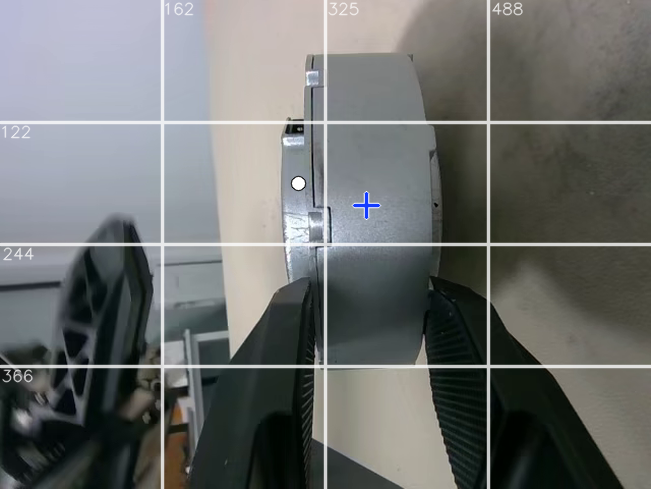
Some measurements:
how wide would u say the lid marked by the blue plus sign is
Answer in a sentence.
Measured across, the lid marked by the blue plus sign comes to 1.4in.
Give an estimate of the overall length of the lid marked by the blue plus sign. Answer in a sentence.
The overall length of the lid marked by the blue plus sign works out to 3.1in.
